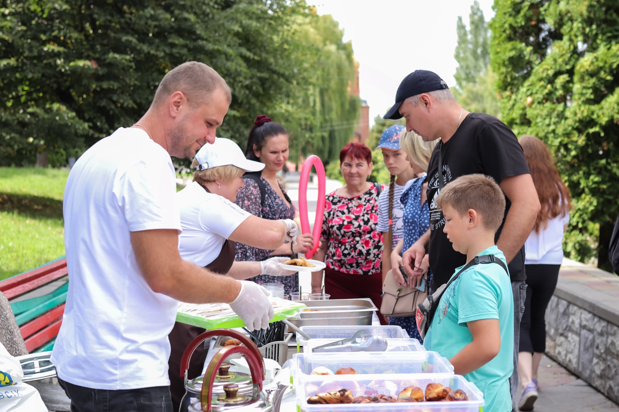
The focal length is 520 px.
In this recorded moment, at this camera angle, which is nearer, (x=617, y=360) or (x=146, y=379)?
(x=146, y=379)

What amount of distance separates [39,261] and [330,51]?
71.1ft

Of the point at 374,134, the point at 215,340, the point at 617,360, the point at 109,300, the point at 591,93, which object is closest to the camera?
the point at 109,300

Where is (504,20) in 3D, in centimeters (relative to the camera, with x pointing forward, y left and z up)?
(943, -353, 337)

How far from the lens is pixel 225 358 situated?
141 centimetres

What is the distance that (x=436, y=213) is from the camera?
2494mm

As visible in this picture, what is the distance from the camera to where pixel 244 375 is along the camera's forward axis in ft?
5.14

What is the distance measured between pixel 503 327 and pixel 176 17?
436 inches

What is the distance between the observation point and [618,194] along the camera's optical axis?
321 inches

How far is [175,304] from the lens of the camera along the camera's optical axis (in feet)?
5.22

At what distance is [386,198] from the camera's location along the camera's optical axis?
388 centimetres

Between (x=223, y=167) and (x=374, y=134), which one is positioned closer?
(x=223, y=167)

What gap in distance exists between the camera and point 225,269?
8.05ft

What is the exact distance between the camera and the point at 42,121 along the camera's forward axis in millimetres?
9906

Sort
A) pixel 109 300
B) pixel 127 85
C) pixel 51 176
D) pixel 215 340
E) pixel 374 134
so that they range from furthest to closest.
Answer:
pixel 374 134 > pixel 51 176 > pixel 127 85 > pixel 215 340 > pixel 109 300

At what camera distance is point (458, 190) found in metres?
1.96

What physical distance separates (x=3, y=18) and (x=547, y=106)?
10442mm

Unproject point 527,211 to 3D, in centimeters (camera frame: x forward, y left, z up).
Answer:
(222, -93, -2)

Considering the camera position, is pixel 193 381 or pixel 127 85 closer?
pixel 193 381

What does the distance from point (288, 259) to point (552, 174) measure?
2305 mm

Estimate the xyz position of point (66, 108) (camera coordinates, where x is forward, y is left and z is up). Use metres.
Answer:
(10.62, 4.95, 2.00)

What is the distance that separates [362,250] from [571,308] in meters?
2.19

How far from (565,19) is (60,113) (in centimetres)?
912
